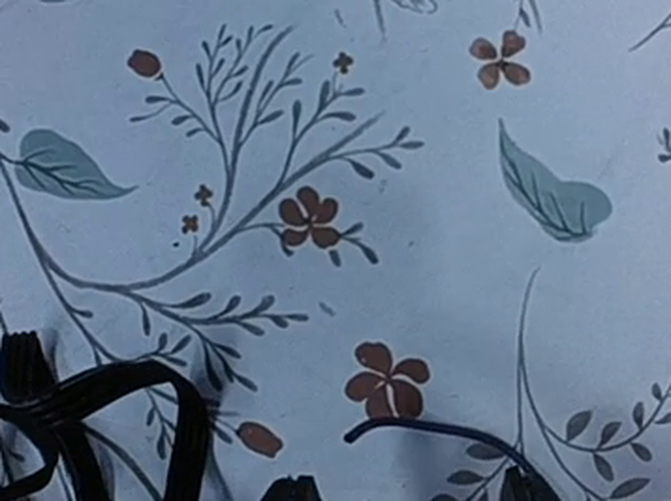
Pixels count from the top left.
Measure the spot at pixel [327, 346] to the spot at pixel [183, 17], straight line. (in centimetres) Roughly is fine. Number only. 8
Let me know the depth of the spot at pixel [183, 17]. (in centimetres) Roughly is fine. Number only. 13
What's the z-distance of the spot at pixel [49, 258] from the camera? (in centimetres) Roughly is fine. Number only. 14
